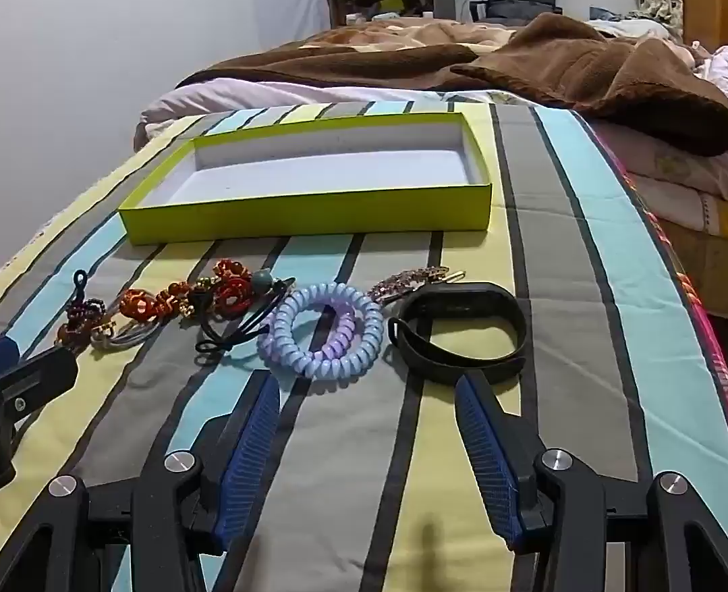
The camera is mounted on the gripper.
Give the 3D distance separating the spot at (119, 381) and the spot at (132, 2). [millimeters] 1607 mm
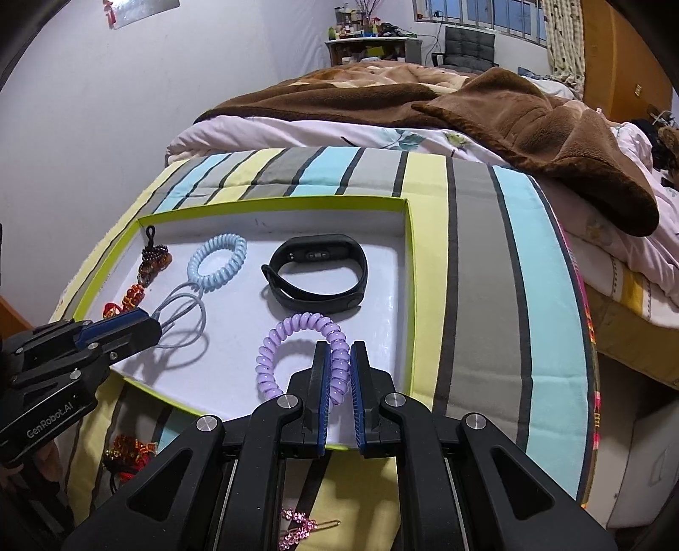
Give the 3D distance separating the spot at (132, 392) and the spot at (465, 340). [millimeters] 230 mm
